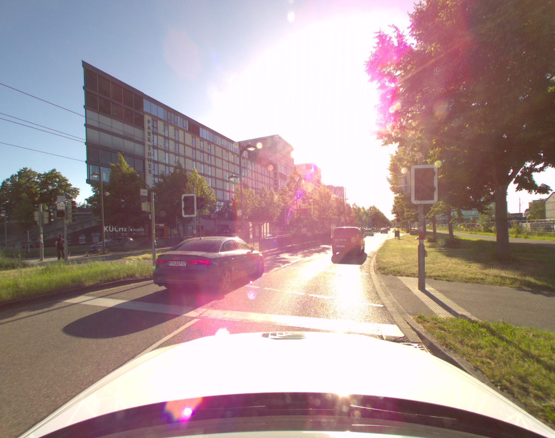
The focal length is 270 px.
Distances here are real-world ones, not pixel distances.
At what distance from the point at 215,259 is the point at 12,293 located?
13.6ft

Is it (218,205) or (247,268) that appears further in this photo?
(218,205)

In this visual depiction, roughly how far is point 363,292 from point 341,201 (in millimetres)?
36405

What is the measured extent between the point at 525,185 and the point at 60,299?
1669 centimetres

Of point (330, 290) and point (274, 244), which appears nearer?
point (330, 290)

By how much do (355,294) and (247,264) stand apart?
11.2 feet

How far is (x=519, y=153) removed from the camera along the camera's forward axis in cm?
963

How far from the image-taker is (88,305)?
5429mm

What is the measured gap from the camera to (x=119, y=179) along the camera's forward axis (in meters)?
33.2

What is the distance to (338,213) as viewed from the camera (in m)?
43.1

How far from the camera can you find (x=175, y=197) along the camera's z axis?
3956 cm

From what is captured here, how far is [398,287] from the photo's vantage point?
7068 mm

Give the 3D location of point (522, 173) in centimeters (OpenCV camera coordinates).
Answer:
(1037, -189, 1128)

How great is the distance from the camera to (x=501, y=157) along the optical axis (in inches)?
422

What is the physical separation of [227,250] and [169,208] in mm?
36631

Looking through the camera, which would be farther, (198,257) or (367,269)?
(367,269)

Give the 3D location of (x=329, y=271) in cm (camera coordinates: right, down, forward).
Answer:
(197, 198, 1001)

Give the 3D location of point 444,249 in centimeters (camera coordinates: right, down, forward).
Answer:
(1084, 201, 1716)

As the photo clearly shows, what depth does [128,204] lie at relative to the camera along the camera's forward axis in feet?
109

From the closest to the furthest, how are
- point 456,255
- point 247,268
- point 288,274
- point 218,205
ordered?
point 247,268
point 288,274
point 456,255
point 218,205

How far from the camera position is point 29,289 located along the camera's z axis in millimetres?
5855

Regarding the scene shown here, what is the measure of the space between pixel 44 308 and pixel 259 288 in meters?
4.46

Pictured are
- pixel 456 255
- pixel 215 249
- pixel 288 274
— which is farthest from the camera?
pixel 456 255
